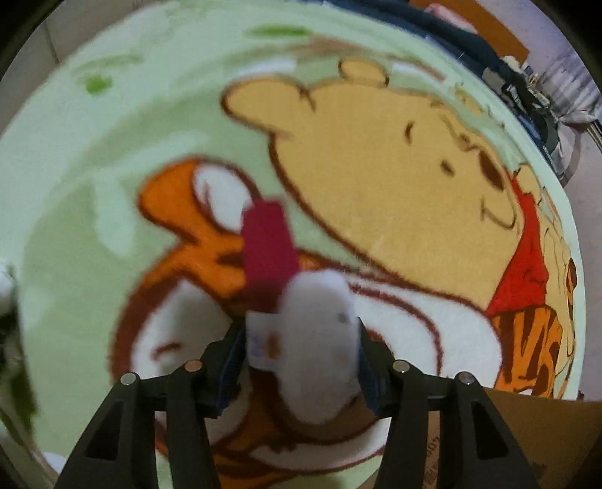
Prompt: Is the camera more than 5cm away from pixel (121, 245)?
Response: Yes

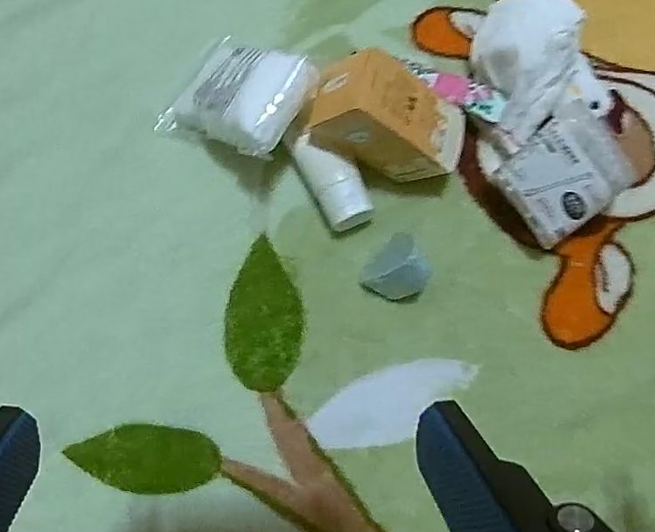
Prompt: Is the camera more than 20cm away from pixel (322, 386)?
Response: Yes

